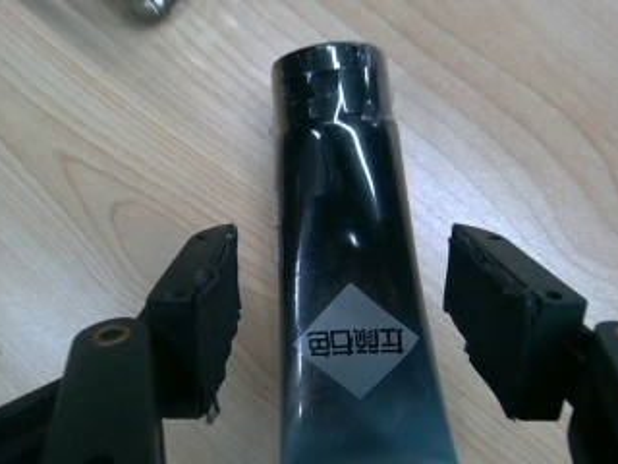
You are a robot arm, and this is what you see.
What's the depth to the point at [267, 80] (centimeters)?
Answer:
In camera coordinates, the point at [267, 80] has a depth of 16 centimeters.
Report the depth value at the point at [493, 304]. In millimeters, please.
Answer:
The point at [493, 304] lies at roughly 81 millimeters from the camera.
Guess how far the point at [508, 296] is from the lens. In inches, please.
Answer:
The point at [508, 296] lies at roughly 3 inches from the camera.
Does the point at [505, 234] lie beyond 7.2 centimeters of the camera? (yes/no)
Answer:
yes
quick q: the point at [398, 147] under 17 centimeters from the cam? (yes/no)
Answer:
yes
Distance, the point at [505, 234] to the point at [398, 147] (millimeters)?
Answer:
Between the point at [505, 234] and the point at [398, 147], the distance is 57 millimeters.
